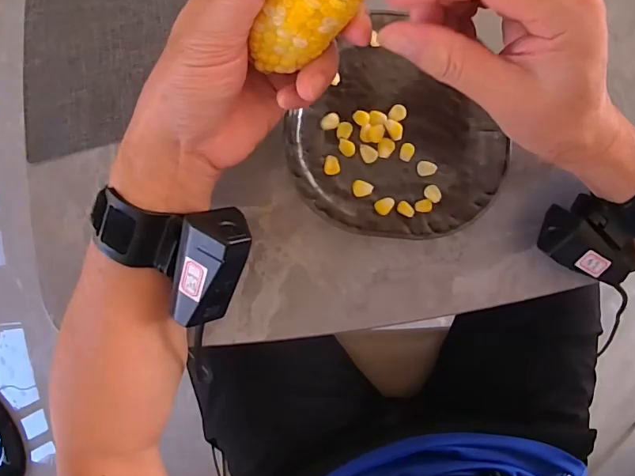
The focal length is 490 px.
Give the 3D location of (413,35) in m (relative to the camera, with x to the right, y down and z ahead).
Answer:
(0.042, -0.085, 0.192)

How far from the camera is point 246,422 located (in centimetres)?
52.9

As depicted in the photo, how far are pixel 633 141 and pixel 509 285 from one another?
13.1 cm

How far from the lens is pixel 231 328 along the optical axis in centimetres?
33.8

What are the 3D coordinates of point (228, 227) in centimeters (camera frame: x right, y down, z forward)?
(-4.5, -0.5, 24.5)

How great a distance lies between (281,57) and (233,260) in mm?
105

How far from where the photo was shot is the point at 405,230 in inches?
12.17

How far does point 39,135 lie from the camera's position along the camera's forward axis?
0.344m

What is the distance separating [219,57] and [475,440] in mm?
437

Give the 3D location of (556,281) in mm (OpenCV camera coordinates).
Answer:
(164, 34, 308)

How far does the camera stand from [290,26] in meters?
0.206

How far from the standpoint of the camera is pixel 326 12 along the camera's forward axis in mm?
198

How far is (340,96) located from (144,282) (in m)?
0.175

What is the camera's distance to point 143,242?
25.8 centimetres

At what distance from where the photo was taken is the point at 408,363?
0.604 meters

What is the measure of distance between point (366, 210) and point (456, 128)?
3.25 inches

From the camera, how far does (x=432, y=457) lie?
45.1 cm
